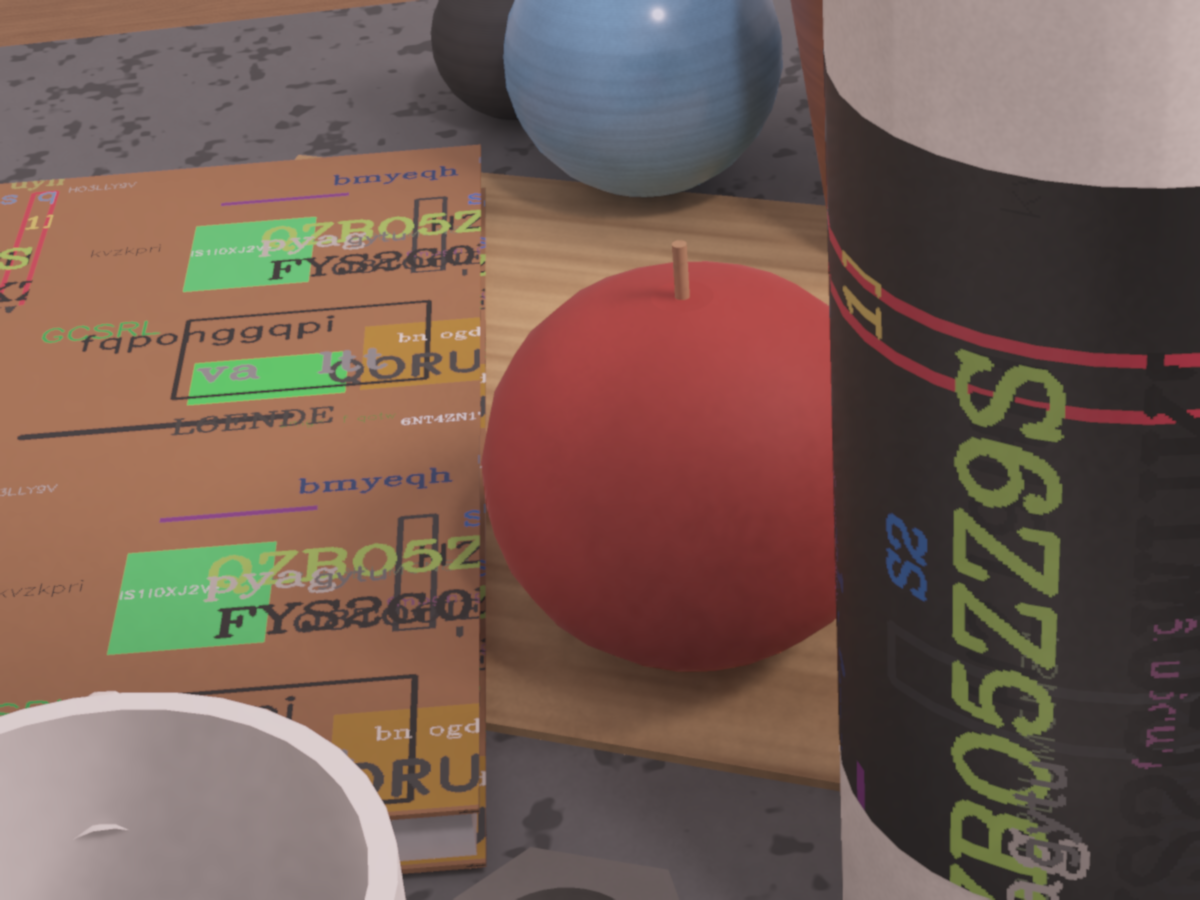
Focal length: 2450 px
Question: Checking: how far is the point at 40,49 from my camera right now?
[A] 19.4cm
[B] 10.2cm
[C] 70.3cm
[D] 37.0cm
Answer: [C]

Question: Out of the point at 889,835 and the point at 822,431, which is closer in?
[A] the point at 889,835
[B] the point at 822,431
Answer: [A]

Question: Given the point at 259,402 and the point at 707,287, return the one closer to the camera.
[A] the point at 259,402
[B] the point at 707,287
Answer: [B]

